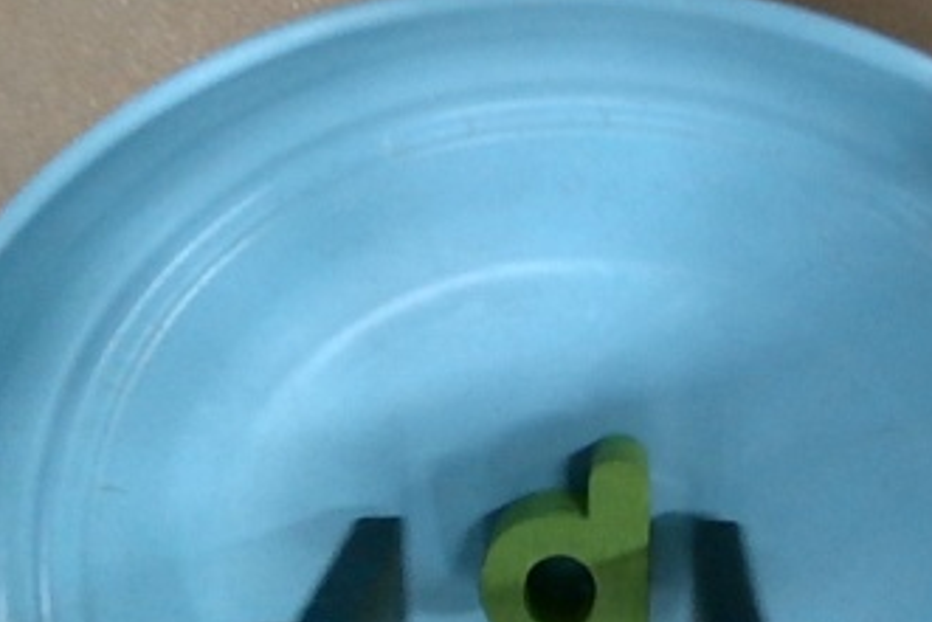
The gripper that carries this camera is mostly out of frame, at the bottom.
Along the camera's viewing axis, the blue plate near (423,243) is 6.0 inches out.
In the end effector's frame, the blue plate near (423,243)'s up/down displacement from the approach line is 2.3 inches up.
The lateral offset of the blue plate near (423,243) from the gripper fingertips is 0.6 inches left.
